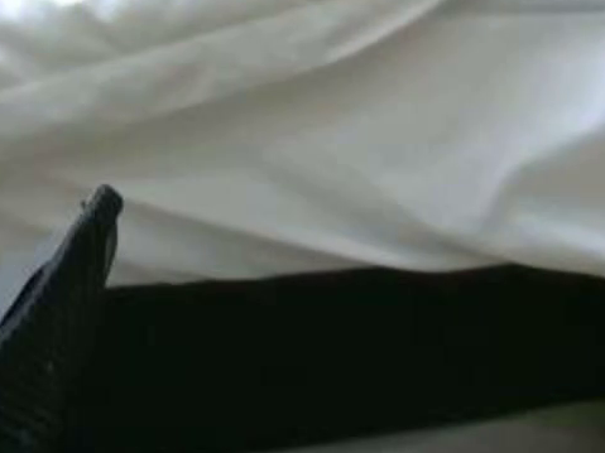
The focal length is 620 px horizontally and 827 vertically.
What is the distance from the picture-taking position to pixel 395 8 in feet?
1.57

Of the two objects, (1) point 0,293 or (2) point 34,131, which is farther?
(2) point 34,131

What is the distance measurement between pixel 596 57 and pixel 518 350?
0.23m

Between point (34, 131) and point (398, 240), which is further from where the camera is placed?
point (398, 240)

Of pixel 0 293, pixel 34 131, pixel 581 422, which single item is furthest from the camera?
pixel 581 422

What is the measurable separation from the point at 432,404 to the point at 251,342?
190 millimetres

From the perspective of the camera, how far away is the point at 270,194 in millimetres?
493

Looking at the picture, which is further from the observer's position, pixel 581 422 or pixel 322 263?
pixel 581 422

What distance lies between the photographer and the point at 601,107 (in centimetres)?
54.5

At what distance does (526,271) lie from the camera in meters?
0.60

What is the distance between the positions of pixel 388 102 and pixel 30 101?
26.7 cm

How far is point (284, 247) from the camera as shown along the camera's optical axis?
0.50 metres

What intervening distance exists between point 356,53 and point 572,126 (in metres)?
0.21

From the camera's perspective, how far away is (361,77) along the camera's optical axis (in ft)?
1.64

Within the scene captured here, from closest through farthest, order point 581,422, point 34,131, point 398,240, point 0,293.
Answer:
1. point 0,293
2. point 34,131
3. point 398,240
4. point 581,422

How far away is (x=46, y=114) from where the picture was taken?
0.41 metres

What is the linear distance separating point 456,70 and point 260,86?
17.5 centimetres

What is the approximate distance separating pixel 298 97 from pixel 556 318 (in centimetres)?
33.3

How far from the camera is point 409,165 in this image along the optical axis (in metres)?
0.52

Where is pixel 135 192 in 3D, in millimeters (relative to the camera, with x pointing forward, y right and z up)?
(460, -121, 18)

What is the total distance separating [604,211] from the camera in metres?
0.56

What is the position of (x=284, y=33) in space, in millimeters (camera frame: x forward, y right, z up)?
(450, -11, 105)

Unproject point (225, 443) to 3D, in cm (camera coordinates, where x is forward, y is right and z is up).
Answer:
(54.8, -6.6, -14.4)
